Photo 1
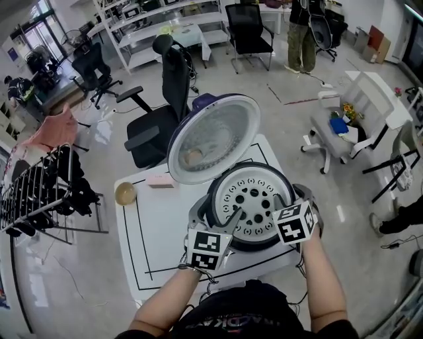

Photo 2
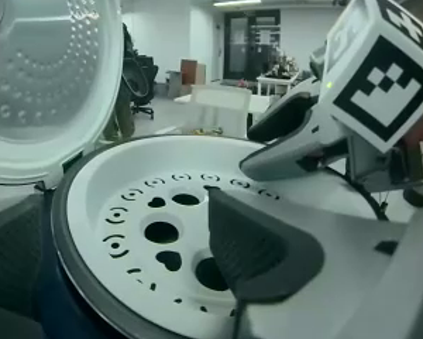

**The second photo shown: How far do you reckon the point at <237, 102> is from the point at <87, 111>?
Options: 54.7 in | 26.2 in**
54.7 in

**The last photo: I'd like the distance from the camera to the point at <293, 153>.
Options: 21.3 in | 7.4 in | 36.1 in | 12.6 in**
7.4 in

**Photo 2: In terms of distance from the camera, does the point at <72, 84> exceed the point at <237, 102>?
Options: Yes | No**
No

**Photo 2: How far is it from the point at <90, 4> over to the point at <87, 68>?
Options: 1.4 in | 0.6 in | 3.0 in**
3.0 in

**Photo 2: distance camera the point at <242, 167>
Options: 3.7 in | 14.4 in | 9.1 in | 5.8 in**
9.1 in

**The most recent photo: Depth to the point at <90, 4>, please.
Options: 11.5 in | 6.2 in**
6.2 in

